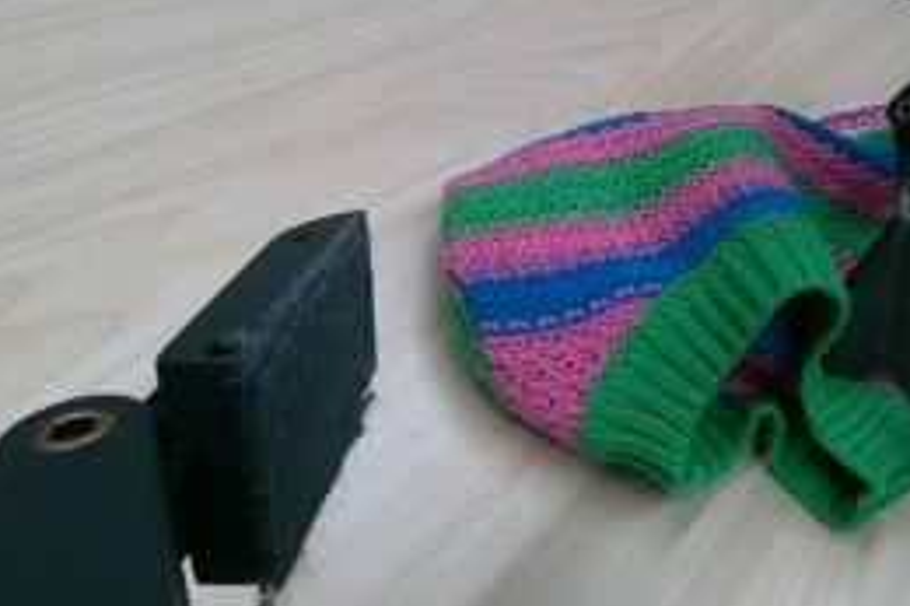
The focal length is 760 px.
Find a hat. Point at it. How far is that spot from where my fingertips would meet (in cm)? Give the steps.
Where the fingertips would meet: pixel (628, 264), depth: about 11.4 cm
Hat: pixel (645, 232), depth: about 18.9 cm
Ahead = object depth - fingertip depth = 18.9 - 11.4 = 7.5 cm
Right of the fingertips: about 1.1 cm
Down from the fingertips: about -0.3 cm
Total distance = sqrt(ahead^2 + right^2 + down^2) = sqrt(7.5^2 + 1.1^2 + (-0.3)^2) = 7.6 cm
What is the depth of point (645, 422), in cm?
16.2
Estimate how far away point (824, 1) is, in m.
0.419
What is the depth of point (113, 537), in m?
0.053
